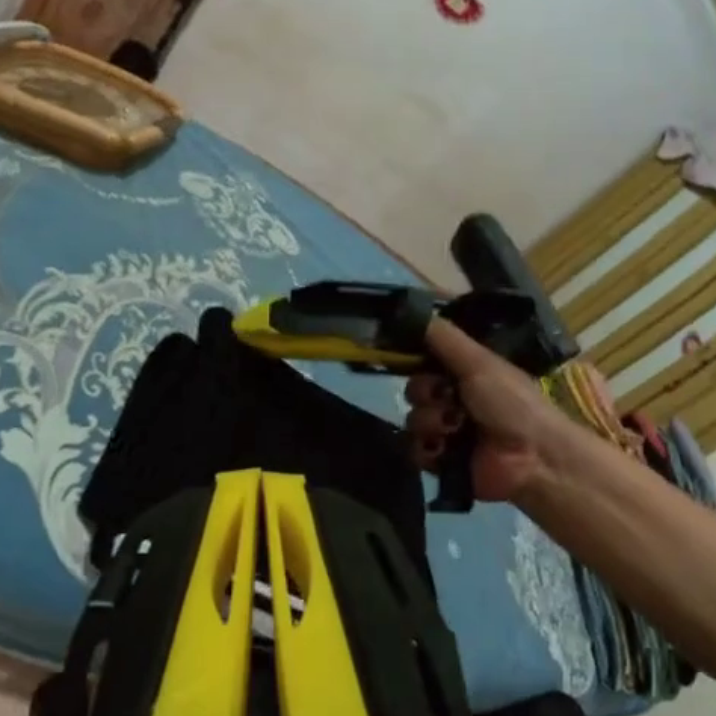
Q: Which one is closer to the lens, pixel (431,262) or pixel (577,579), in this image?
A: Pixel (577,579).
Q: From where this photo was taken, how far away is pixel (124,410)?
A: About 1.2 feet.
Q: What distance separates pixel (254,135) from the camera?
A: About 9.2 feet.
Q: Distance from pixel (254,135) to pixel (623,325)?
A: About 8.8 feet.
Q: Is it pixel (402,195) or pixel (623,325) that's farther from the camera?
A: Pixel (402,195).
